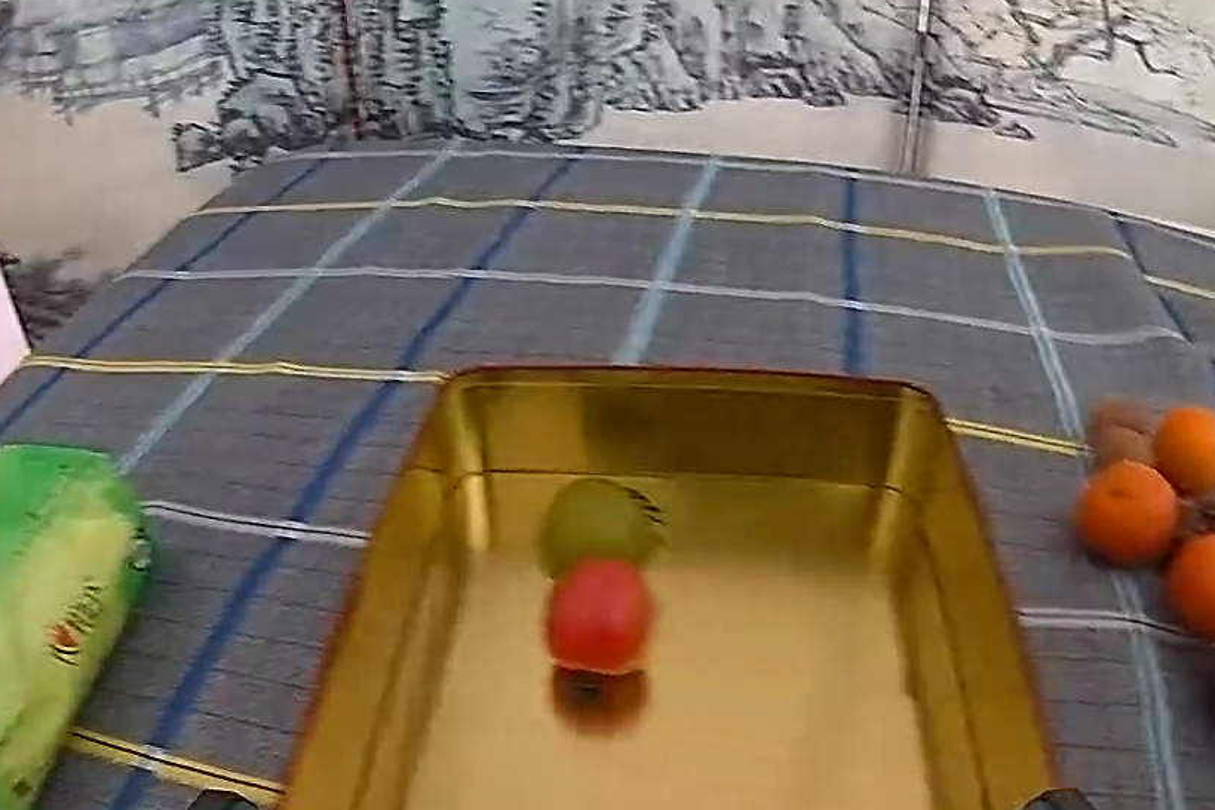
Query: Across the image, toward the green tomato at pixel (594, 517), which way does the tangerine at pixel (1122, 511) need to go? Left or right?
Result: left
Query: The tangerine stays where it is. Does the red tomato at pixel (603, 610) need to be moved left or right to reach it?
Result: right
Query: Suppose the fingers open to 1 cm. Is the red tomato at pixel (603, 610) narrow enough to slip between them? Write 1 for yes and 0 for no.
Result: 0
